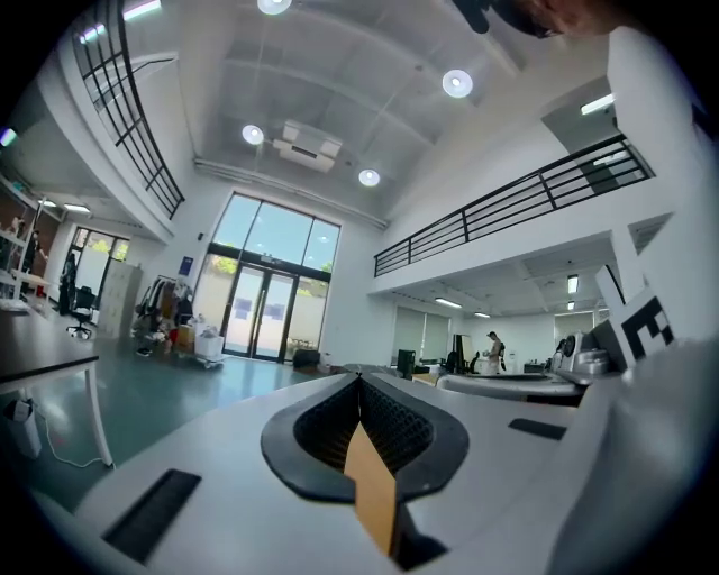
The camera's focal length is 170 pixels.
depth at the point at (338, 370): 410.3 cm
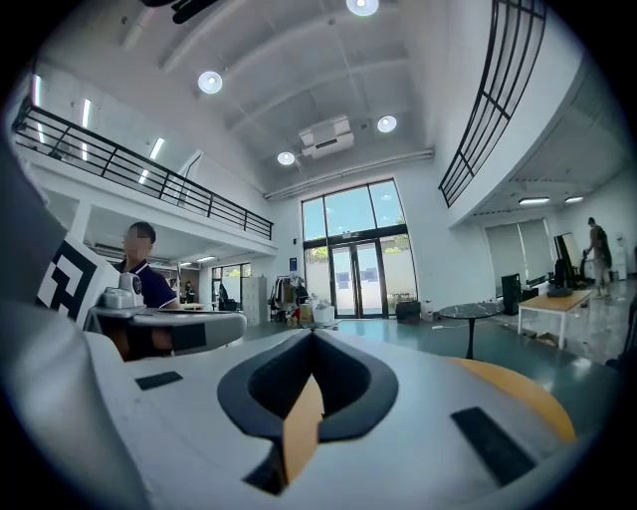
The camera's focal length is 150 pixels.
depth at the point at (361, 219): 447.0 cm
